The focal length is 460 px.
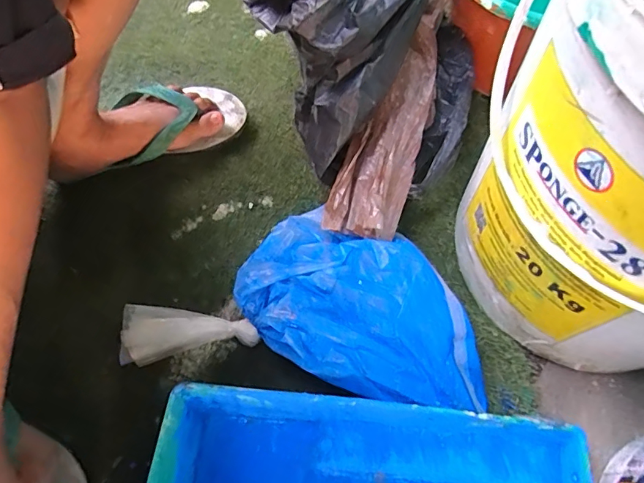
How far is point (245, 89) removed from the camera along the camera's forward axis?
612 mm

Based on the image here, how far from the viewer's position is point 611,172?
247 millimetres

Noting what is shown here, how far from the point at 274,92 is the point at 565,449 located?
505 millimetres

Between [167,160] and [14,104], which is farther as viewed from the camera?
[167,160]

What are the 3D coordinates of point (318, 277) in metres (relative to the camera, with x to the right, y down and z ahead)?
(-0.004, 0.034, 0.433)

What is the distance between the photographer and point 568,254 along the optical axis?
0.31 m

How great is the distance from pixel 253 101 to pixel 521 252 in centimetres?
39.8

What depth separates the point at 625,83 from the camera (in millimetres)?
202

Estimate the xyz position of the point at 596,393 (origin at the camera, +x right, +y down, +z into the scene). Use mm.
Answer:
(268, 148, 448)

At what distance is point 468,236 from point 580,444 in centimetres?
19.8

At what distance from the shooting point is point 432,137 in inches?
20.78

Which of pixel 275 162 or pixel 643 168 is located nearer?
pixel 643 168

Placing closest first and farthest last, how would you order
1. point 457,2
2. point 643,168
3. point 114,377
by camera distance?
point 643,168
point 114,377
point 457,2

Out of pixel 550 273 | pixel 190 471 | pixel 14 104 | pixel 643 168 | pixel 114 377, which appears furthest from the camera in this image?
pixel 114 377

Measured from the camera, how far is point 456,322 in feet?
1.40

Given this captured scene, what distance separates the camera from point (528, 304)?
0.40m

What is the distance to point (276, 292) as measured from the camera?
1.386ft

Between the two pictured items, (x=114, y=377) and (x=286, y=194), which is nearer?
(x=114, y=377)

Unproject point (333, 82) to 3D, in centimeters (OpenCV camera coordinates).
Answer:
(1.1, -15.4, 44.5)

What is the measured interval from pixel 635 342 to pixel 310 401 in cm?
25.5

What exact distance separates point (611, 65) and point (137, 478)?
47.0cm

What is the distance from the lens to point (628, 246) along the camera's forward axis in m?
0.27

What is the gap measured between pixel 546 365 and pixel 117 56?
0.65m
